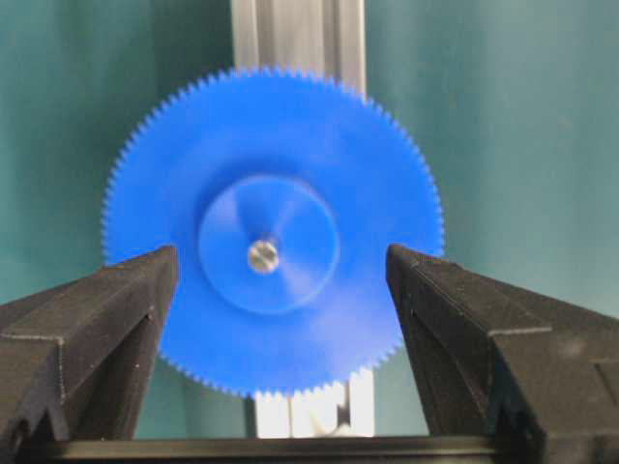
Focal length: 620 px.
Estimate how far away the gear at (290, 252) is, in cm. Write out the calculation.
Actual span ~ 14.6 cm
Endpoints: (190, 85), (359, 367)
Span in pixels = sqrt((359 - 190)**2 + (367 - 85)**2) = 329 px
Depth = focal length * actual span / span in pixels = 620 * 14.6 / 329 = 27.5 cm
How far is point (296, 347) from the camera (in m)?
0.280
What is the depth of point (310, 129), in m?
0.261
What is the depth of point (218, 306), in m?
0.277
